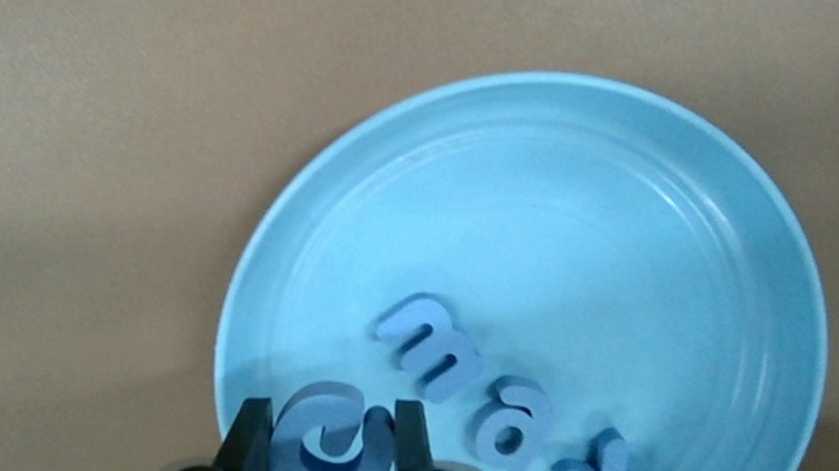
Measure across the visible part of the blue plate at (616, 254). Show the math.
Actual size ~ 18.4 cm
Edges: (271, 208), (822, 384)
Size in the image = sqrt((822 - 271)**2 + (384 - 208)**2) = 578 px
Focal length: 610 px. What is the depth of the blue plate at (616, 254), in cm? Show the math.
Distance = focal length * actual size / size in the image = 610 * 18.4 / 578 = 19.4 cm
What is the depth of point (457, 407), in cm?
21.8
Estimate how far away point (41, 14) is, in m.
0.193
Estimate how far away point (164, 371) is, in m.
0.217
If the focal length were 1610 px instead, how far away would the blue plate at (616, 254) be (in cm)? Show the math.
Distance = focal length * actual size / size in the image = 1610 * 18.4 / 578 = 51.3 cm
